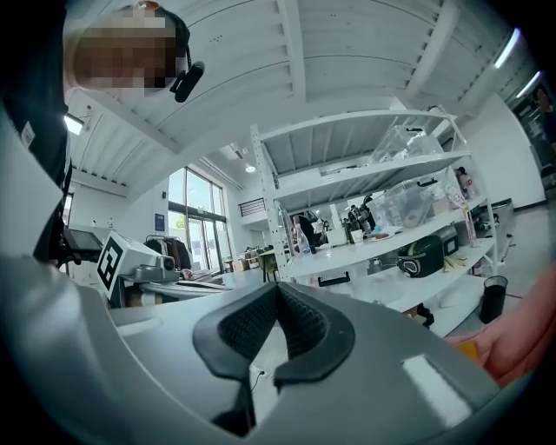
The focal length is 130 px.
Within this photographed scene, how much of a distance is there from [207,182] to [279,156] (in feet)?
17.882

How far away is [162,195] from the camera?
2839mm

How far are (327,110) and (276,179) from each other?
1.144 meters

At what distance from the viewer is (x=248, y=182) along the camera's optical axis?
6.581 meters

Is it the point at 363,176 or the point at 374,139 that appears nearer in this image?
the point at 363,176

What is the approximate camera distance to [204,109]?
1224mm

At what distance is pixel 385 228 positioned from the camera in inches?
29.32

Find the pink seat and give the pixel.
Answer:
[524,336]

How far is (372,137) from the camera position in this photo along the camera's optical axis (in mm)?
957

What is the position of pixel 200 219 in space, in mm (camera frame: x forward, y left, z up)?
(4538, 2959, -105)

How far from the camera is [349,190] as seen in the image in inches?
40.38

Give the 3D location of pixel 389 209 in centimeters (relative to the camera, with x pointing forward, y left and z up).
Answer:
(82.3, -84.5, 5.8)

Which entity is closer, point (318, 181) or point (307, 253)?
point (318, 181)

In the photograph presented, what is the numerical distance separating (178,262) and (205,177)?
392.4cm

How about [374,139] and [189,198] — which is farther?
[189,198]

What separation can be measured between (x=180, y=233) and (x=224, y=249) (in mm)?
2199

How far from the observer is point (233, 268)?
5040 millimetres

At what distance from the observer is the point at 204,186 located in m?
5.122
